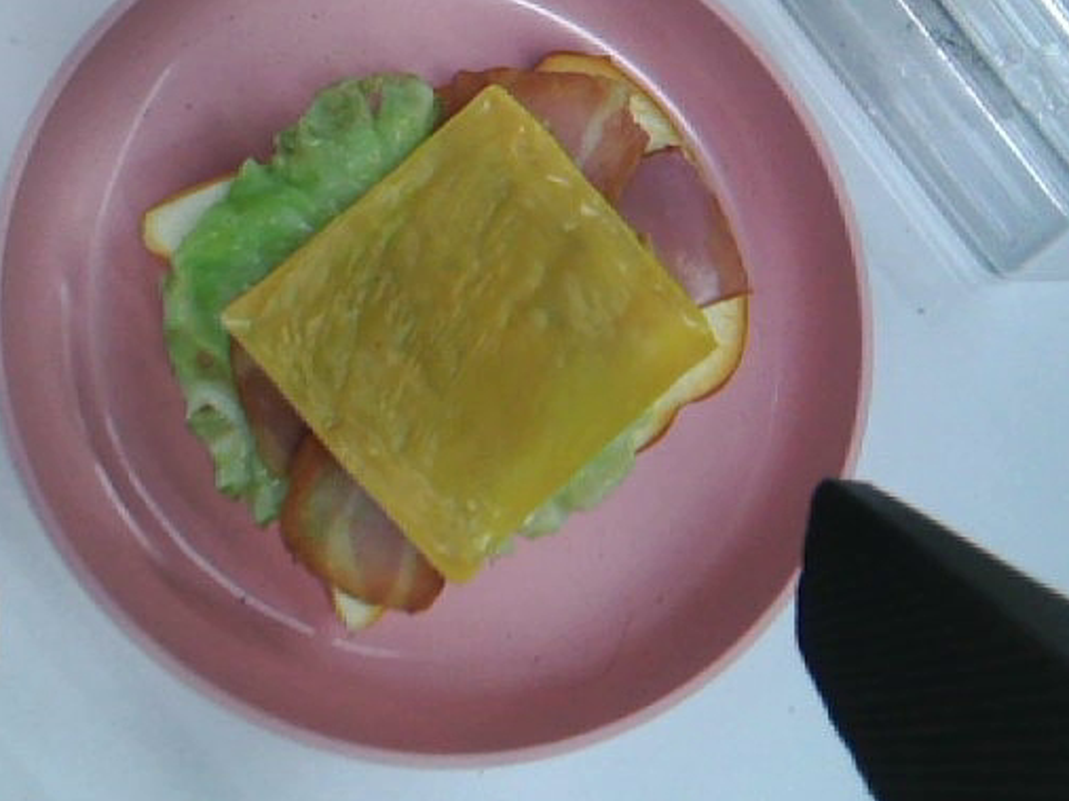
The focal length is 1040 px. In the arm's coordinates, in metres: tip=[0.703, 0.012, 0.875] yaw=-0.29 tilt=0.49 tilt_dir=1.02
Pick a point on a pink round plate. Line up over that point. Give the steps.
Pink round plate: pixel (584, 630)
Spot straight below the gripper: (315, 482)
Error right in the picture ≈ 0.070 m
Error up in the picture ≈ -0.038 m
Picture right, in the arm's axes = (cos(yaw), sin(yaw)) = (cos(-0.29), sin(-0.29)) = (0.958, -0.286)
Picture up, in the arm's axes = (-sin(yaw), cos(yaw)) = (0.286, 0.958)
Move = error right · picture right + error up · picture up = 0.070 · (0.958, -0.286) + (-0.038) · (0.286, 0.958) = (0.056, -0.056) m
Goal = tip + move = (0.703, 0.012) + (0.056, -0.056) = (0.759, -0.044) m
Length of the move = √(0.056² + (-0.056)²) = 0.079 m
Lined up before moving (within 0.02 m)? 0.079 ≥ 0.02, so no
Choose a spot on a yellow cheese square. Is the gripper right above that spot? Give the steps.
Yellow cheese square: pixel (476, 324)
Spot straight below the gripper: (315, 482)
Error right in the picture ≈ 0.033 m
Error up in the picture ≈ 0.036 m
Picture right, in the arm's axes = (cos(yaw), sin(yaw)) = (cos(-0.29), sin(-0.29)) = (0.958, -0.286)
Picture up, in the arm's axes = (-sin(yaw), cos(yaw)) = (0.286, 0.958)
Move = error right · picture right + error up · picture up = 0.033 · (0.958, -0.286) + 0.036 · (0.286, 0.958) = (0.042, 0.025) m
Goal = tip + move = (0.703, 0.012) + (0.042, 0.025) = (0.745, 0.037) m
Length of the move = √(0.042² + 0.025²) = 0.049 m
Lined up (within 0.02 m)? 0.049 ≥ 0.02, so no
